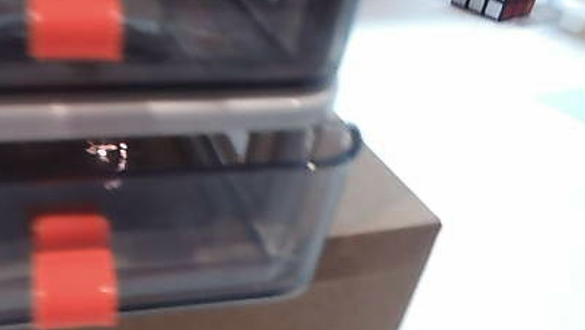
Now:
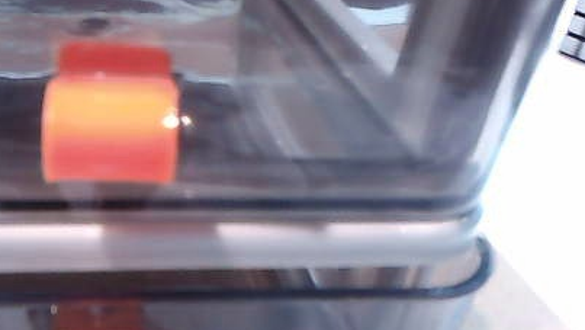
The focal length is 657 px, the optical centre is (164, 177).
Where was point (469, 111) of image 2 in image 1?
[325, 19]
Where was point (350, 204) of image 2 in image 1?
[244, 87]
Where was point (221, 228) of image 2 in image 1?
[151, 104]
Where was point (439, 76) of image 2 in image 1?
out of view
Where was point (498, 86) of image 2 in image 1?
[342, 0]
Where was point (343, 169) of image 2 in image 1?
[237, 60]
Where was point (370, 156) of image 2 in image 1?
[256, 50]
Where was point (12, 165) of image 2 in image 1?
out of view
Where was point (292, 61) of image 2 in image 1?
out of view
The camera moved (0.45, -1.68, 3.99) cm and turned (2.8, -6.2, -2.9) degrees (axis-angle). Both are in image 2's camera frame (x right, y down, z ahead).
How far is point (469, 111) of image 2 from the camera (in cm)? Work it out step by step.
Same point in image 1: (325, 19)
Lens distortion: small
Without the rotation = (325, 19) rotated by (-2.8, 6.2, 2.9) degrees = (408, 58)
Shift in x = 408 − 469 = -61 px
Pixels from centre = 408 − 164 = 244 px
Depth = (focal length × move right − pixels from centre × move ahead) / shift = (657 × 0.45 − 244 × 3.99) / (-61) = (295.65 − 973.56) / (-61) = -677.91 / (-61) = 11.1 cm
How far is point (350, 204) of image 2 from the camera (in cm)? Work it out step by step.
Same point in image 1: (244, 87)
Lens distortion: small
Without the rotation = (244, 87) rotated by (-2.8, 6.2, 2.9) degrees = (320, 124)
Shift in y = 124 − 204 = -80 px
Pixels from centre = 124 − 177 = -53 px
Depth = (focal length × move down − pixels from centre × move ahead) / shift = (657 × (-1.68) − (-53) × 3.99) / (-80) = (-1103.76 − (-211.47)) / (-80) = -892.29 / (-80) = 11.2 cm
